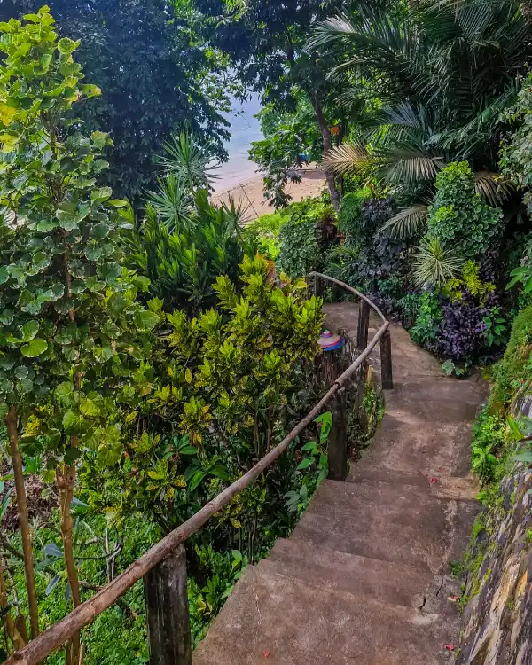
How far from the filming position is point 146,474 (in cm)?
314

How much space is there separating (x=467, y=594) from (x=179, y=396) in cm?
193

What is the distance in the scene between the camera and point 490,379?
19.1 feet

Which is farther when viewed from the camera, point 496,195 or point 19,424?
point 496,195

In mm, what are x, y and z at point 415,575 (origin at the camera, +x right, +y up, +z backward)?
(785, -1275, -2602)

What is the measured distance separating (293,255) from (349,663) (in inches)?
300

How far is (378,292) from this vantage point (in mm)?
8250

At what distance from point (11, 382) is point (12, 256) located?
412 mm

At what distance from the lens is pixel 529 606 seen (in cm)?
138

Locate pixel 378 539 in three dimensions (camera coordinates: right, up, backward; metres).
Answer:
(0.69, -1.27, -3.04)

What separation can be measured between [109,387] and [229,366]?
58.1 inches

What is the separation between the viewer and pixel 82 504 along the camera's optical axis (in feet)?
9.78

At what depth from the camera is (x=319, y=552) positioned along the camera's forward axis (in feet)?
9.25

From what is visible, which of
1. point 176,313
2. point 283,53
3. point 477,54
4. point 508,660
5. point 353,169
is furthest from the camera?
point 283,53

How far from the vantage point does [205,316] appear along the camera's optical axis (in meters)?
3.23

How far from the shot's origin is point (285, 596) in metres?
2.34

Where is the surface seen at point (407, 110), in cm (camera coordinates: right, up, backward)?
(202, 317, -707)

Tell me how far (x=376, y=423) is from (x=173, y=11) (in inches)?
451

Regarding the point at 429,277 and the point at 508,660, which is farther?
the point at 429,277

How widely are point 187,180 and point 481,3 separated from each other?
415 centimetres

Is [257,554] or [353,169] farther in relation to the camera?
[353,169]

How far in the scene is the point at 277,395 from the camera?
3488mm

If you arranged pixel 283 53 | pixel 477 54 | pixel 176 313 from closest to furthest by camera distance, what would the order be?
pixel 176 313, pixel 477 54, pixel 283 53
